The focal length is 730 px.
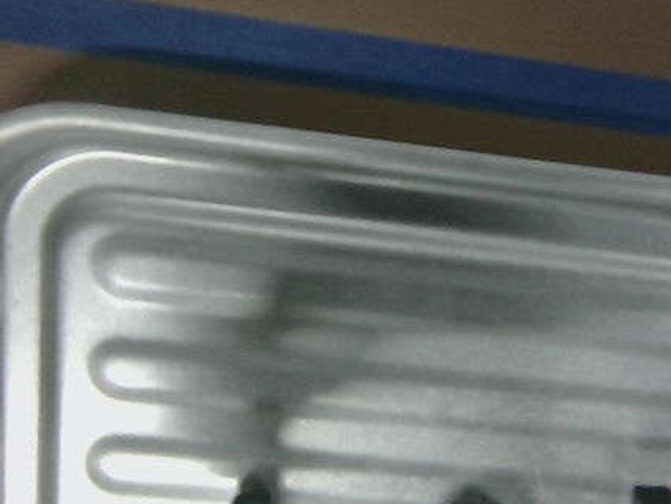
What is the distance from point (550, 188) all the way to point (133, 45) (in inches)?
3.13

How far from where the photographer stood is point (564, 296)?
138mm

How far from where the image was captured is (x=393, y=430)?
0.15 meters

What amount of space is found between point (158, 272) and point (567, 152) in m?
0.08

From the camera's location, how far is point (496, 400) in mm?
144

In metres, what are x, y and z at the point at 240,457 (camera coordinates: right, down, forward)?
(-0.019, 0.041, 0.149)

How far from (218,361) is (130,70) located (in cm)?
5.7

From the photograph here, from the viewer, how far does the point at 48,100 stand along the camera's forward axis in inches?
5.43

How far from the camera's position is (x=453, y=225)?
13.5 cm

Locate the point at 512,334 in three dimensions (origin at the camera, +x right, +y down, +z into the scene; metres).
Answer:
(0.035, 0.016, 0.140)

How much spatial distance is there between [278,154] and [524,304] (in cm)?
5.5

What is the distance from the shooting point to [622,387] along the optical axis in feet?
0.47

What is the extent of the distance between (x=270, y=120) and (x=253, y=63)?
0.41 inches

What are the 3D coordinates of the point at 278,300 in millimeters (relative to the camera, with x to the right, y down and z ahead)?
(-11, 9, 141)

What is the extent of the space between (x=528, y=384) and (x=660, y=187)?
46mm

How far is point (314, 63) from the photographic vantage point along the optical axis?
13.3 cm

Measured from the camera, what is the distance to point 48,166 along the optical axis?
0.447ft

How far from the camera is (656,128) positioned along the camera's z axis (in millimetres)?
132
